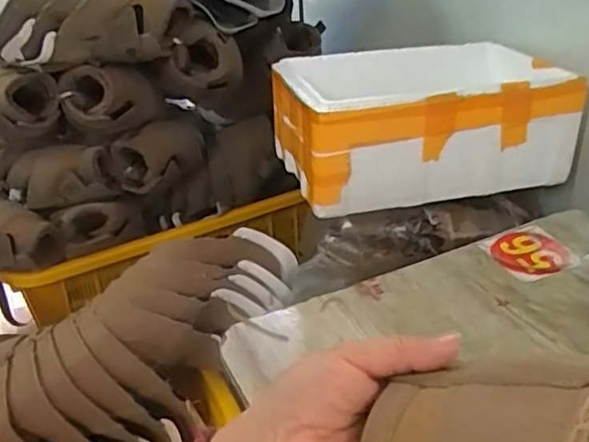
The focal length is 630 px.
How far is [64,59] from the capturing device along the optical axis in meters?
1.024

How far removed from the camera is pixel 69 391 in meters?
0.786

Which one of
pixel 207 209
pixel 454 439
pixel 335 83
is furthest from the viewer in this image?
pixel 207 209

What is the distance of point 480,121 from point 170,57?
0.526 meters

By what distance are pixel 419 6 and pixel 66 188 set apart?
0.842 metres

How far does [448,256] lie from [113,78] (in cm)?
63.6

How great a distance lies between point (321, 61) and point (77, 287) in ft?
2.072

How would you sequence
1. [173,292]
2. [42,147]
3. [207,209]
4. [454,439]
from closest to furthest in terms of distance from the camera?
[454,439] → [173,292] → [42,147] → [207,209]

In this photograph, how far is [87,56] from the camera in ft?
3.366

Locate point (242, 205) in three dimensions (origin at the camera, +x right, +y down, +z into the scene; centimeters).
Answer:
(-11.2, -3.3, 137.4)

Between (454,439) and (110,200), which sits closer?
(454,439)

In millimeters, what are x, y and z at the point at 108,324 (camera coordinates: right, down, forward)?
(-240, 134, 817)

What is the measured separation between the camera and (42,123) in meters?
1.096

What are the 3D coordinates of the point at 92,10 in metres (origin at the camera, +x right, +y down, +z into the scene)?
(-0.329, -0.343, 1.032)

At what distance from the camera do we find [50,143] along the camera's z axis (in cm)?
122.7

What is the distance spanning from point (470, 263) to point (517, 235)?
105mm

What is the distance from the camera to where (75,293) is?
1225 mm

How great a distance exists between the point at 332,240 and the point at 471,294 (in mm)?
275

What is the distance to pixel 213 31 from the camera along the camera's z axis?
3.548ft

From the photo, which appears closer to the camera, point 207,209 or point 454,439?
point 454,439

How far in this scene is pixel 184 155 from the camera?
1.185 m

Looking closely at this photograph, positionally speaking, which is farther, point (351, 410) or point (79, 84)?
point (79, 84)

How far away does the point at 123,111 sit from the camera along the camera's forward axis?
3.658ft
